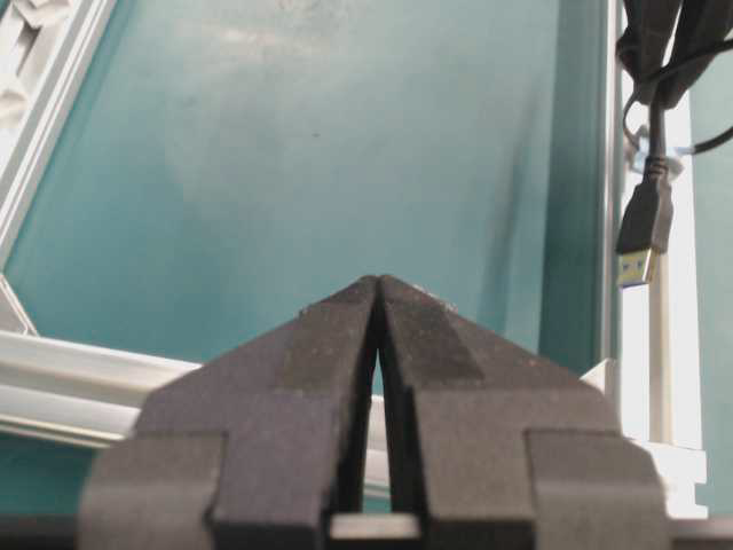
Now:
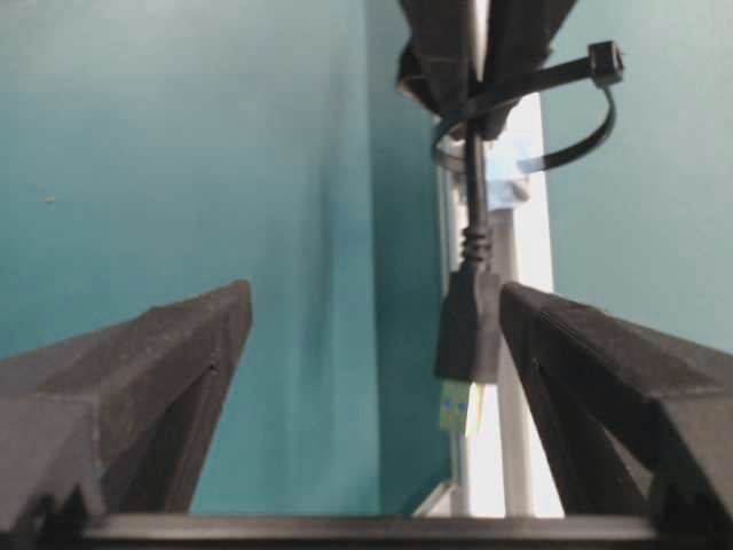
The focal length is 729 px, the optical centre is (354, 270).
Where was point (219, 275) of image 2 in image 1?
[429, 205]
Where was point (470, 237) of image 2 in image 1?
[652, 159]
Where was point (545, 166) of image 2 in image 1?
[695, 150]
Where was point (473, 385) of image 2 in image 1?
[650, 251]
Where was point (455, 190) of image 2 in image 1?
[626, 162]
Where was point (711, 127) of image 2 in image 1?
out of view
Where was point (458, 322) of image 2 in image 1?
[641, 210]
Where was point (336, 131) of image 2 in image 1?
[526, 128]
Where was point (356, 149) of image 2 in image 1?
[540, 143]
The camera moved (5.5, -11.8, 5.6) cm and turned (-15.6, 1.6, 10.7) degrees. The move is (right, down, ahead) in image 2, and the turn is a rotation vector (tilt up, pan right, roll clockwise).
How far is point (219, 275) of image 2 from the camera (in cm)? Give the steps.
In image 1: (429, 205)
Lens distortion: small
Corrected for the turn = (429, 205) rotated by (15.6, -1.6, -10.7) degrees = (379, -16)
Parallax in y = -16 − 275 = -291 px
Pixels from centre = -16 − 270 = -286 px
Depth = (focal length × move down − pixels from centre × move ahead) ÷ parallax = (729 × (-11.8) − (-286) × 5.6) ÷ (-291) = (-8602.2 − (-1601.6)) ÷ (-291) = -7000.6 ÷ (-291) = 24.1 cm
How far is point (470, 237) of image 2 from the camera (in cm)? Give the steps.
In image 1: (652, 159)
Lens distortion: small
Corrected for the turn = (652, 159) rotated by (15.6, -1.6, -10.7) degrees = (608, -113)
Parallax in y = -113 − 237 = -350 px
Pixels from centre = -113 − 270 = -383 px
Depth = (focal length × move down − pixels from centre × move ahead) ÷ parallax = (729 × (-11.8) − (-383) × 5.6) ÷ (-350) = (-8602.2 − (-2144.8)) ÷ (-350) = -6457.4 ÷ (-350) = 18.4 cm
